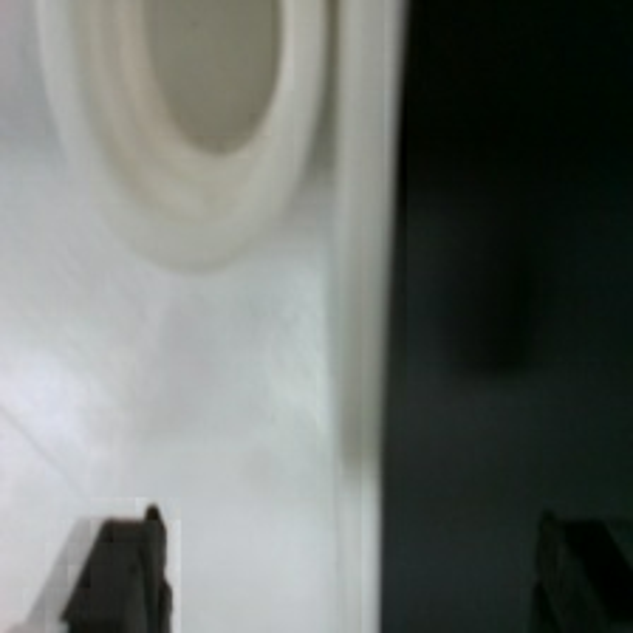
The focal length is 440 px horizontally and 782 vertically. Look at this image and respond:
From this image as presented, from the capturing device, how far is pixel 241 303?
9.4cm

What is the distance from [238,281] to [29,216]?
0.133 feet

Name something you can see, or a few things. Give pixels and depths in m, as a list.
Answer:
- round socket (210, 114): 0.084 m

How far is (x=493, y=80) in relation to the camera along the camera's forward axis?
8.5cm

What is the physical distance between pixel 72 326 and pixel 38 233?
0.040 ft

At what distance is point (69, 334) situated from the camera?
0.308 ft

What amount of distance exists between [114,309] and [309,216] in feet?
0.138

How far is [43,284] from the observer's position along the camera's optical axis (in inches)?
3.58

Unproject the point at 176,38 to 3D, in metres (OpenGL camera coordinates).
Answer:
(-0.026, 0.028, -0.080)

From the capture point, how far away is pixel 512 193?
9.0 cm

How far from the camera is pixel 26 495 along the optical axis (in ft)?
0.332

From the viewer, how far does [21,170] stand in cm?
8.5

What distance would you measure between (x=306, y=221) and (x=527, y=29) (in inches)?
1.80

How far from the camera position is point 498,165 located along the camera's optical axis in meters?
0.089

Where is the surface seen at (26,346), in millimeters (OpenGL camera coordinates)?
(-62, -4, -94)
